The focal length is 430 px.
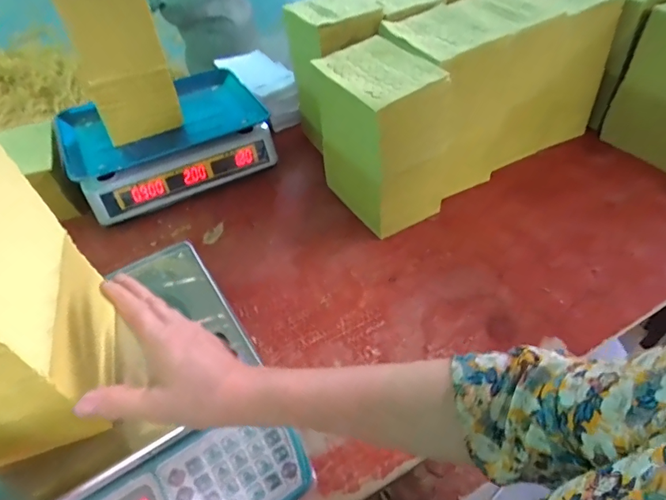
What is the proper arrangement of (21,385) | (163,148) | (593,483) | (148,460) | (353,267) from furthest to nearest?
(163,148) → (353,267) → (148,460) → (21,385) → (593,483)

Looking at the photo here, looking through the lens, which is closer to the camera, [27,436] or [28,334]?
[28,334]

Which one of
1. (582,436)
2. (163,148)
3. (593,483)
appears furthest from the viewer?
(163,148)

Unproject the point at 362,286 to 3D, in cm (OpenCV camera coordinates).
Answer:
(4.2, 5.1, 61.5)

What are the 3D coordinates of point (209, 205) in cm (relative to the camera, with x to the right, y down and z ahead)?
(-21.5, -7.7, 75.5)

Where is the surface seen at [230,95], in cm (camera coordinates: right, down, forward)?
(-18.9, -28.6, 79.6)

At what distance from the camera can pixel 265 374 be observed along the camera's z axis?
0.362m

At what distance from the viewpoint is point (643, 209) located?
2.254 ft

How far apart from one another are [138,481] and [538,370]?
355 millimetres

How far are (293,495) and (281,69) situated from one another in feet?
2.690

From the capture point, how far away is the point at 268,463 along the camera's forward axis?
41.5 cm

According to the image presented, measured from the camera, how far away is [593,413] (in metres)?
0.275

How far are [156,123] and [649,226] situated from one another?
2.660ft

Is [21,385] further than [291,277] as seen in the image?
No

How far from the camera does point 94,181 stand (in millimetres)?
667

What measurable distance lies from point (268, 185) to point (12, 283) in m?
0.504

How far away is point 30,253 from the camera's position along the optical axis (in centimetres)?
34.7

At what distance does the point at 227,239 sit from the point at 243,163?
143 mm

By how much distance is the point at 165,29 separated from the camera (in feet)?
7.350

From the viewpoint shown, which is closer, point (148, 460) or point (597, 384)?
point (597, 384)

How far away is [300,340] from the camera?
1.862ft

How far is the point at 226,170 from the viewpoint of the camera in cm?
74.7

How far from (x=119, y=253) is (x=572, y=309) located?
673mm
